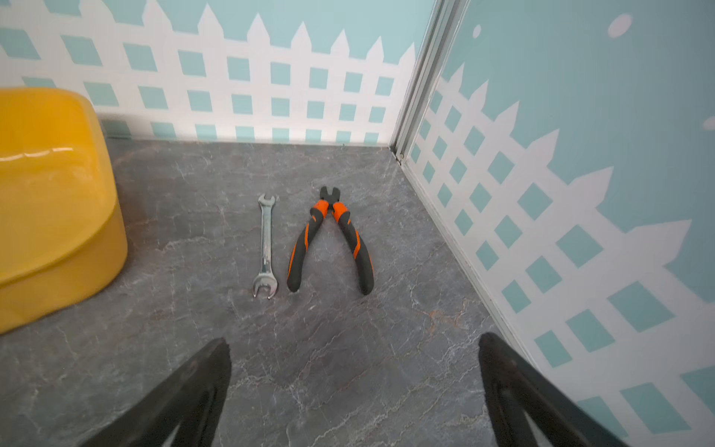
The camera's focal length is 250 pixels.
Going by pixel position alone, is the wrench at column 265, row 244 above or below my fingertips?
above
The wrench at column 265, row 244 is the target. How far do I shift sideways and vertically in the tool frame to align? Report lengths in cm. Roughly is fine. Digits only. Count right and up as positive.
(-10, -7)
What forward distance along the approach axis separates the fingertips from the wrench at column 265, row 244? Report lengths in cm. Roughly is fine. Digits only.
18
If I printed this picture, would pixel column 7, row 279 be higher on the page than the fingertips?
yes
